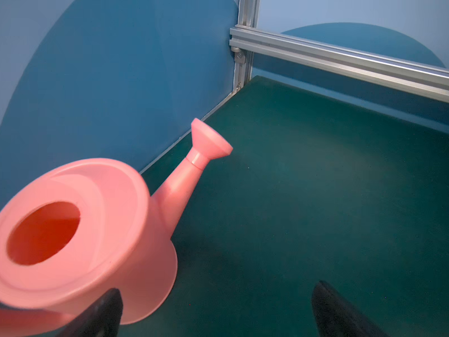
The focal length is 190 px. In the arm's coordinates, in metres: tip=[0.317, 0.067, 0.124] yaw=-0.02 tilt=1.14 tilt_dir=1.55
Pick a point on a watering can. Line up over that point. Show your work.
Watering can: pixel (78, 238)
Going straight down, the gripper lands at: (210, 315)
Offset right in the image ~ -0.074 m
Offset up in the image ~ 0.024 m
Image right, in the arm's axes = (cos(yaw), sin(yaw)) = (cos(-0.02), sin(-0.02)) = (1.000, -0.020)
Image up, in the arm's axes = (-sin(yaw), cos(yaw)) = (0.020, 1.000)
Move = offset right * image right + offset up * image up = -0.074 * (1.000, -0.020) + 0.024 * (0.020, 1.000) = (-0.074, 0.025) m
Goal = tip + move = (0.317, 0.067) + (-0.074, 0.025) = (0.243, 0.092) m
Distance to move = sqrt((-0.074)**2 + 0.025**2) = 0.078 m
Lined up before the move (within 0.02 m)? 0.078 >= 0.02, so no
